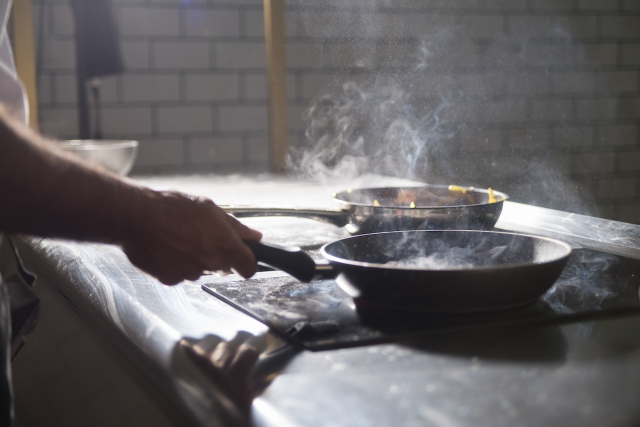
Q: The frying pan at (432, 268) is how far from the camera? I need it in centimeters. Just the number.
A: 103.4
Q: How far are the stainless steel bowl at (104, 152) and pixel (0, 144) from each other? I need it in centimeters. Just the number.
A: 120.2
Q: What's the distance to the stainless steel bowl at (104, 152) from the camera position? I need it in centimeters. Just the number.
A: 216.6
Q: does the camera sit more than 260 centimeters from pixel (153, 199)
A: No.
